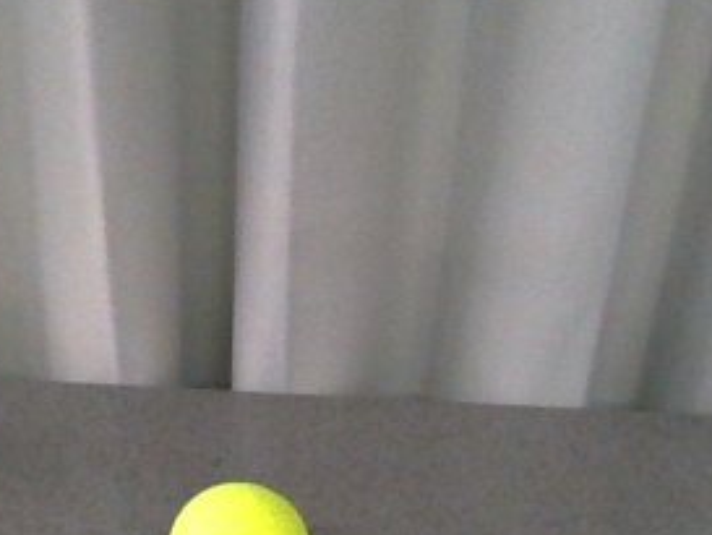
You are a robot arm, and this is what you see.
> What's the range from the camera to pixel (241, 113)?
0.620 m.
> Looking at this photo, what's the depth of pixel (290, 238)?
0.632 m.
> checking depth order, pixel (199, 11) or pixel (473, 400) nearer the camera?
Pixel (199, 11).
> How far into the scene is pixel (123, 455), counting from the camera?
0.602 m.
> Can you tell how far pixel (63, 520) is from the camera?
0.538 m.
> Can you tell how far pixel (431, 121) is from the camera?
0.641 m.
